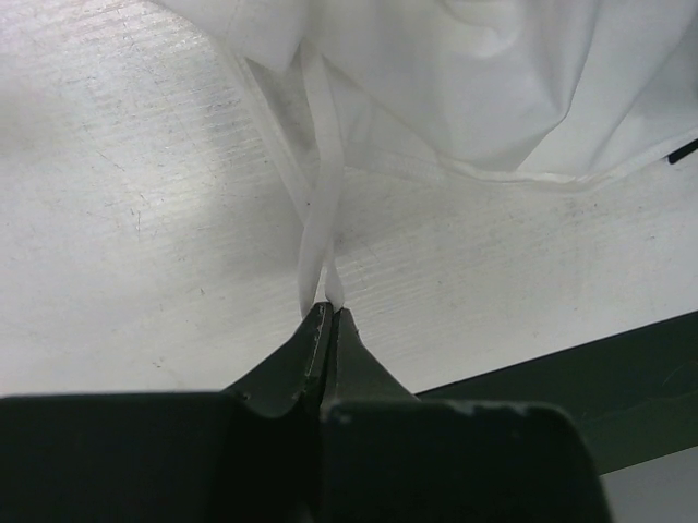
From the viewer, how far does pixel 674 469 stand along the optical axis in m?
0.325

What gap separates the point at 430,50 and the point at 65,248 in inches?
6.34

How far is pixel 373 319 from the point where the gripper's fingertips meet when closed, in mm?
68

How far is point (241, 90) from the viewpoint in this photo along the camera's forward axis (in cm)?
15.5

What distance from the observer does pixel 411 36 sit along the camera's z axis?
0.486ft

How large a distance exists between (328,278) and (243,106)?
80mm

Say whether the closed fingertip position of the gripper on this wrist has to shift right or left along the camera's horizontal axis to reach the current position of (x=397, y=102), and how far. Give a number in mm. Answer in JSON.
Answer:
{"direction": "right", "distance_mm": 24}

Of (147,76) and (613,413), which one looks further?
(613,413)

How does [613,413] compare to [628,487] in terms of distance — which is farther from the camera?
[628,487]

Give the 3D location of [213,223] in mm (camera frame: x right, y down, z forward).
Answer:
(-55, -18, 177)

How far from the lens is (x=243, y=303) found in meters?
0.197

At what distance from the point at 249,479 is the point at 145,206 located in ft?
0.493

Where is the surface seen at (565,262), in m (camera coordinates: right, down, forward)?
(0.111, -0.002, 0.215)

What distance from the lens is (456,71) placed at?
15.5 cm

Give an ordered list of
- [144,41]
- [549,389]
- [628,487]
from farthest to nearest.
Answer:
[628,487], [549,389], [144,41]

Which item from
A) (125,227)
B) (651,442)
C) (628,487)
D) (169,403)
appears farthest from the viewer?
(628,487)

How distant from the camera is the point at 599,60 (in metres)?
0.155

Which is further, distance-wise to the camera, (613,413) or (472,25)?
(613,413)

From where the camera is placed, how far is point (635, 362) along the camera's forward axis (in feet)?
0.854

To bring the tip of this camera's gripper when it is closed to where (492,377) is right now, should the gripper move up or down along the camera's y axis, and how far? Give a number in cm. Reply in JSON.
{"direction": "down", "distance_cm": 4.7}

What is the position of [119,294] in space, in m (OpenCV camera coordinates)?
(-0.099, 0.012, 0.185)

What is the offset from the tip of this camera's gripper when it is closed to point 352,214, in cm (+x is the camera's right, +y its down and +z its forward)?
(0.8, -4.0, 3.5)

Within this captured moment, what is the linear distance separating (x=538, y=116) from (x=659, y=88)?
55 mm

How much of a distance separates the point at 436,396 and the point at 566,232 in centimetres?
11.4

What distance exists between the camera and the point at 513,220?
199mm

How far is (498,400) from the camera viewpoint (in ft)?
0.844

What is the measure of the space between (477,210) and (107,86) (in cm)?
15.4
